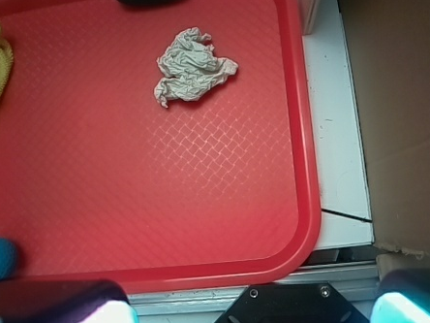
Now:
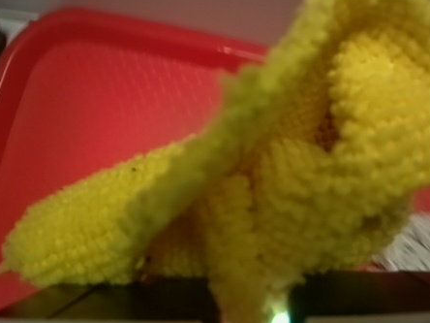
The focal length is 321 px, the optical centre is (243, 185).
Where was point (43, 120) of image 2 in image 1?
out of view
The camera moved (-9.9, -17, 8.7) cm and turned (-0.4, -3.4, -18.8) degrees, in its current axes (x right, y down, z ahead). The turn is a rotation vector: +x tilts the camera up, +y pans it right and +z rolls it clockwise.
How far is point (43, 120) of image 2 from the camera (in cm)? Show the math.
Same point in image 1: out of view, so can't triangulate
Depth by eye ~ 23.0 cm
